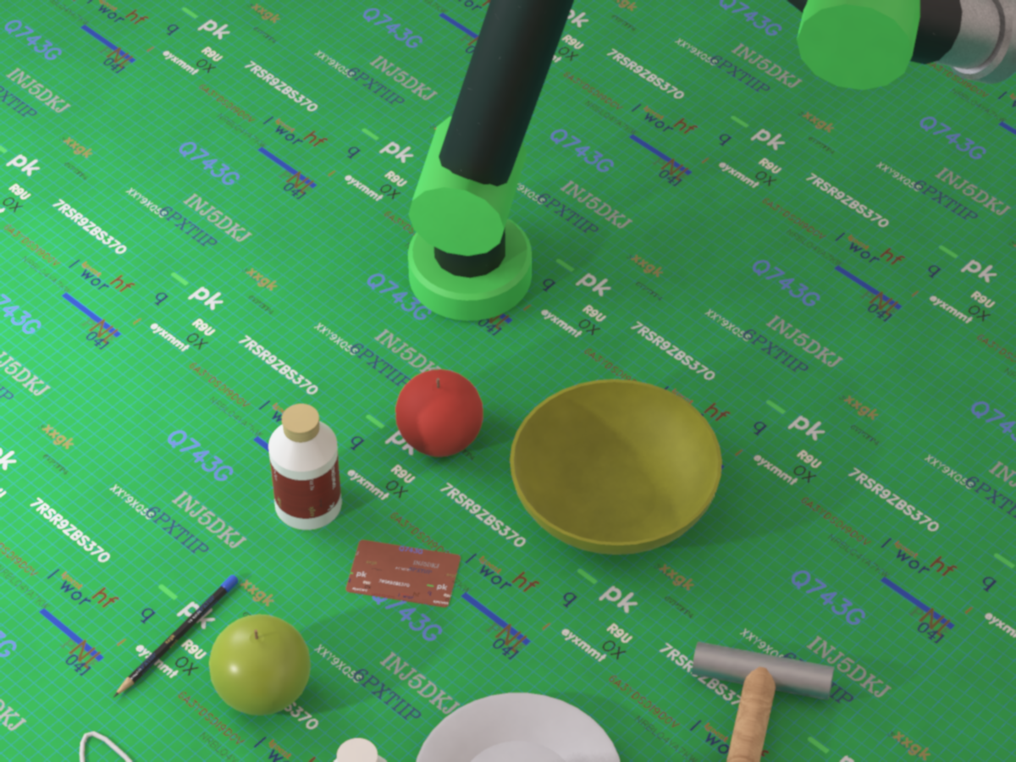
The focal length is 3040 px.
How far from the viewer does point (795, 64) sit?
2879mm

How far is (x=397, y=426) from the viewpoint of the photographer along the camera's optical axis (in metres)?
2.56

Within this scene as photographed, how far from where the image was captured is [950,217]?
275.1 cm

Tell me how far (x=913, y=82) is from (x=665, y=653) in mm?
699

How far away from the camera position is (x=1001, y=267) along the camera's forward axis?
2.71 metres

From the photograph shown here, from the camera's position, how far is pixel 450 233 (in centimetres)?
260.1

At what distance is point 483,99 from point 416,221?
0.15 m

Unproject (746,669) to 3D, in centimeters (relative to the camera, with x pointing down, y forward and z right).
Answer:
(22.9, 240.8, 18.9)

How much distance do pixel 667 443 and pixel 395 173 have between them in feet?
1.34

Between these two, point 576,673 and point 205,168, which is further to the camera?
point 205,168

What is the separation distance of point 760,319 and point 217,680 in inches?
24.09

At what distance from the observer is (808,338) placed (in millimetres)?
2660

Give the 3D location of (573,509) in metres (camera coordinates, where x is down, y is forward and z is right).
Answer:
(0.107, 2.536, 0.055)

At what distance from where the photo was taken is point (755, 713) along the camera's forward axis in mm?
2379

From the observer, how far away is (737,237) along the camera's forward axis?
273.7 centimetres

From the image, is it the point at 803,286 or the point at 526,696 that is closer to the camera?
the point at 526,696

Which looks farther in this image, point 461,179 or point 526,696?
point 461,179
